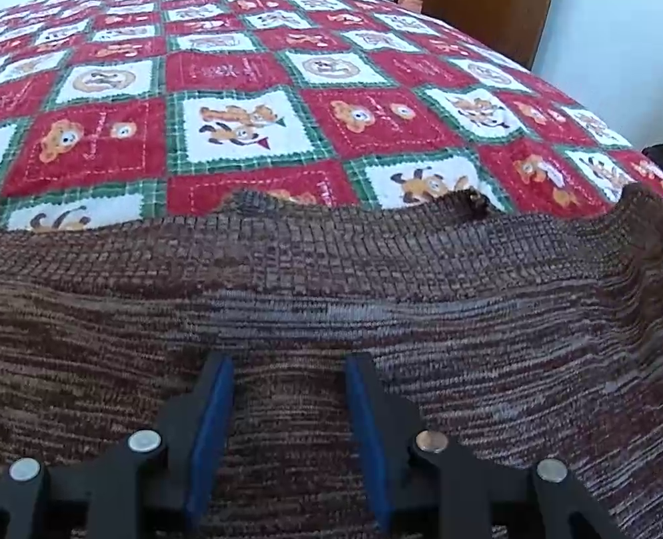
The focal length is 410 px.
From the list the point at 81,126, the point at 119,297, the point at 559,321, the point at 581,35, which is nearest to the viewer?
the point at 119,297

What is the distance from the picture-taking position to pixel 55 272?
5.09 inches

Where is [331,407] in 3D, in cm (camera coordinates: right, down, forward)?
(0.0, 3.9, 11.2)

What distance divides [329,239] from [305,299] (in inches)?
1.51

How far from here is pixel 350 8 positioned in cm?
53.7

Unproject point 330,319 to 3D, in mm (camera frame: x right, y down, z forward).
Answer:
(0, 16, 131)

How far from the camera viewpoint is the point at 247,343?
122 millimetres

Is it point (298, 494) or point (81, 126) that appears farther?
point (81, 126)

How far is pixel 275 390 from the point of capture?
113mm

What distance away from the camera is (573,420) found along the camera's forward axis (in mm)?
118

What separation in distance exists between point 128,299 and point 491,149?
0.25 m

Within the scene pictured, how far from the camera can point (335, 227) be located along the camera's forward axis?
17.5 cm

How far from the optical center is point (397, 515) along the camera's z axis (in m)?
0.06

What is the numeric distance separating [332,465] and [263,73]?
29.8cm

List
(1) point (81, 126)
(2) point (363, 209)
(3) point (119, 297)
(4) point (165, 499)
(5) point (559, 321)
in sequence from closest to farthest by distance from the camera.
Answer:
(4) point (165, 499), (3) point (119, 297), (5) point (559, 321), (2) point (363, 209), (1) point (81, 126)

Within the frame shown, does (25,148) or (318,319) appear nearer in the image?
(318,319)

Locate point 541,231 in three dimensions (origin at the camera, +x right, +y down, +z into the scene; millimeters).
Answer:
(105, -18, 184)

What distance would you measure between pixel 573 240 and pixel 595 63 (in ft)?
6.62

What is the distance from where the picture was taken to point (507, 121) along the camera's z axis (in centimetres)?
30.0

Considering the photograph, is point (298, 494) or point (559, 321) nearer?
point (298, 494)

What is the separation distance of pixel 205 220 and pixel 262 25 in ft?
1.26

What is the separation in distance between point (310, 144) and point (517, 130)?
0.18 metres

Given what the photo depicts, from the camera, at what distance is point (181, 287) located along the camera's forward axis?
0.13 meters
